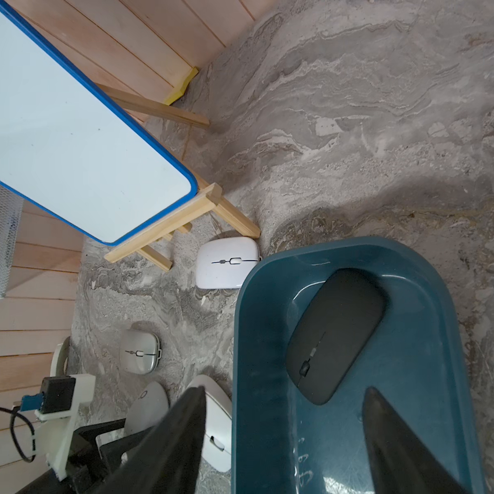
**With a gradient filter shading the upper part of the frame, which of the wooden easel @ 210,201 or the grey mouse @ 344,313 receives heavier shading?**
the wooden easel

**Does the left side of the frame lie nearer to the white mouse @ 141,352 than the right side does?**
yes

**If this photo were mirrored by mistake, on which side of the white mouse @ 141,352 would the grey mouse @ 344,313 appear, right or left?**
left

**Were the two exactly the same model, which would appear tinier in this gripper's view, the white mouse @ 141,352 or the grey mouse @ 344,313?**
the white mouse

**Suppose a haze effect is added that grows stronger toward the top of the picture; which of the white mouse @ 141,352 or the wooden easel @ 210,201 looks hazier?**
the wooden easel

**Which way does the grey mouse @ 344,313 slide in the picture if it's pulled away from the wooden easel @ 210,201, left or right?**
right

